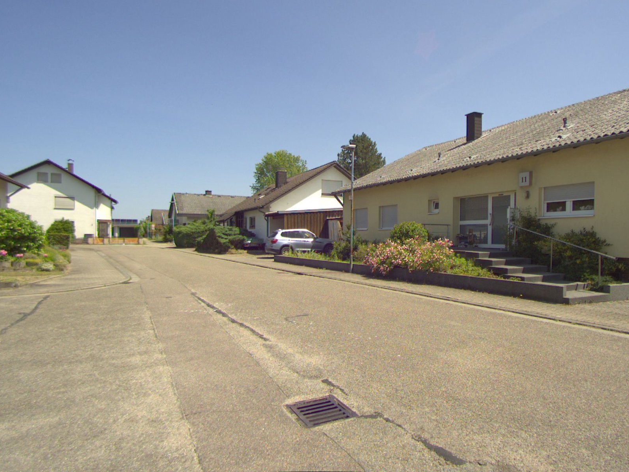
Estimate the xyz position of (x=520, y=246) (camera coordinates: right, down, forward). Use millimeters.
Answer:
(6673, 331, 12411)

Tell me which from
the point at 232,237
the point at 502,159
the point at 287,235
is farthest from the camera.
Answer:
the point at 232,237

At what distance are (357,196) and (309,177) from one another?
337 inches

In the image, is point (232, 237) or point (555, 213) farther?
point (232, 237)

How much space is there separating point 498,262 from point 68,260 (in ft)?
57.1

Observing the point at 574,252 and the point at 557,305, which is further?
the point at 574,252

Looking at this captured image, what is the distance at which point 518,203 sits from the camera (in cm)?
1326

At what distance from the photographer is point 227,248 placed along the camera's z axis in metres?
27.8

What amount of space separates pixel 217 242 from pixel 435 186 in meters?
17.8

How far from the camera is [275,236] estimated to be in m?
22.8

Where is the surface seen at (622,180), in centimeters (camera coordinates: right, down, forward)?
(841, -145, 1044)

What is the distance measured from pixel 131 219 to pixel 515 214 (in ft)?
222

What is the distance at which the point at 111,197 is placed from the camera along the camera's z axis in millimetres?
53988

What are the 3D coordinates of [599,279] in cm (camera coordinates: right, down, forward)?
(710, 103, 951)

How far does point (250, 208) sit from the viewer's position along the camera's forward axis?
33686 millimetres

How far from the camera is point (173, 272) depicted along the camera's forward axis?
543 inches

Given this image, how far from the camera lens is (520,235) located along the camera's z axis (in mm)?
12742

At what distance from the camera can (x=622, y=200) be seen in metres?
10.4

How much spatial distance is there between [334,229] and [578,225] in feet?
54.0

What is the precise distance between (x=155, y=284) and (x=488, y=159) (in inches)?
456

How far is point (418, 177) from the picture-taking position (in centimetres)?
1802

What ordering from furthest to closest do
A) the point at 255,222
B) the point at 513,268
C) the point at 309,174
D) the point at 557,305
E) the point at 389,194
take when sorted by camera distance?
the point at 255,222 → the point at 309,174 → the point at 389,194 → the point at 513,268 → the point at 557,305

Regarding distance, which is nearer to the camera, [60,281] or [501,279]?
[501,279]
